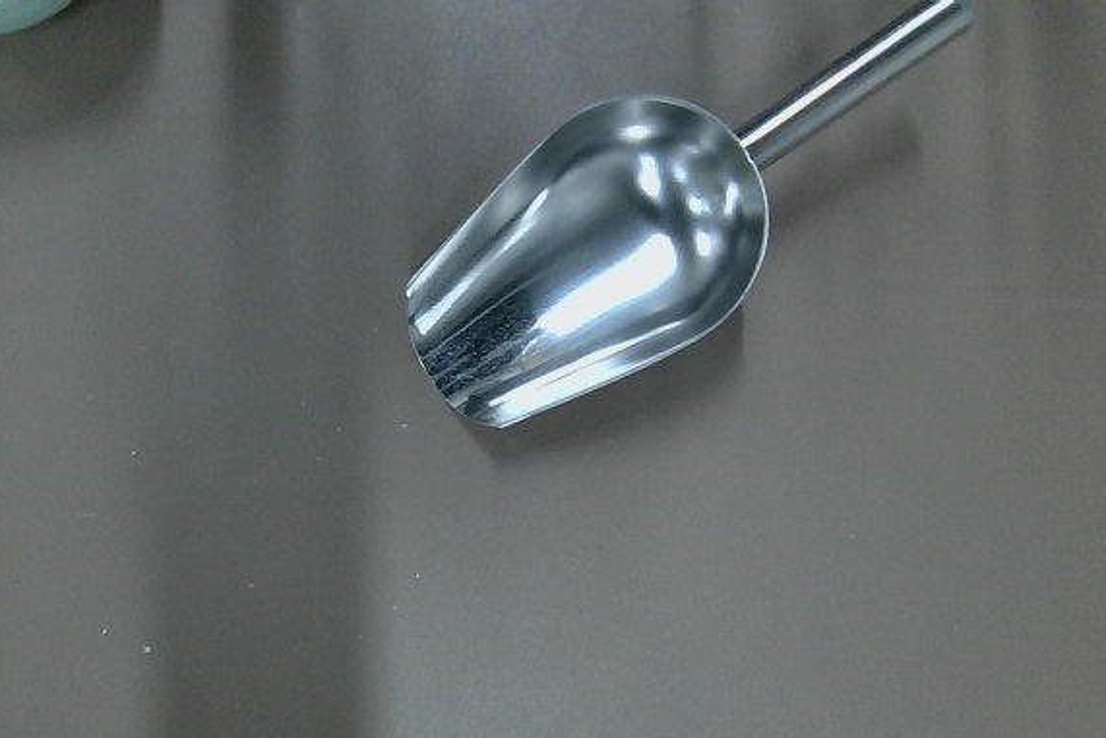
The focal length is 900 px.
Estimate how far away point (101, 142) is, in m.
0.381
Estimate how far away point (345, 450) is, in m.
0.378
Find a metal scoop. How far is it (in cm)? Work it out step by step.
Pixel: (616, 246)
Edges: (606, 101), (762, 257)
Span in pixels = sqrt((762 - 606)^2 + (257 - 101)^2) = 221 px
Actual span: about 8.4 cm
Depth = focal length * actual span / span in pixels = 900 * 8.4 / 221 = 34.2 cm
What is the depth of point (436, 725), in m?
0.377
